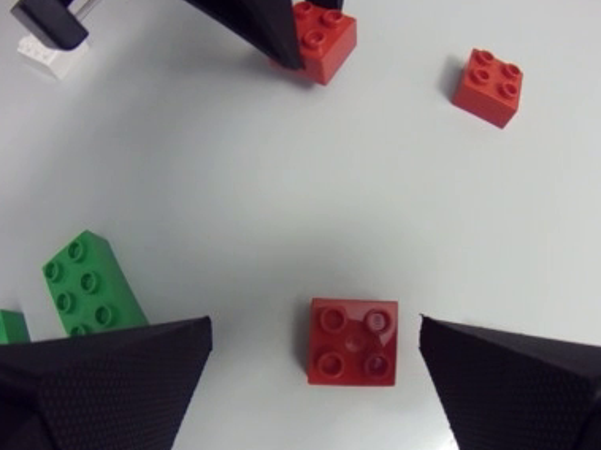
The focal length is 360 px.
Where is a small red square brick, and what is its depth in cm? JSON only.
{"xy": [354, 325], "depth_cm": 12.5}
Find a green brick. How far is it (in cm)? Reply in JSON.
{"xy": [89, 289], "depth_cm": 12.3}
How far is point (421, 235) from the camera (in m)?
0.154
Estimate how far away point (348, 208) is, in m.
0.157
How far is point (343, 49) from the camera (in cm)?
14.8
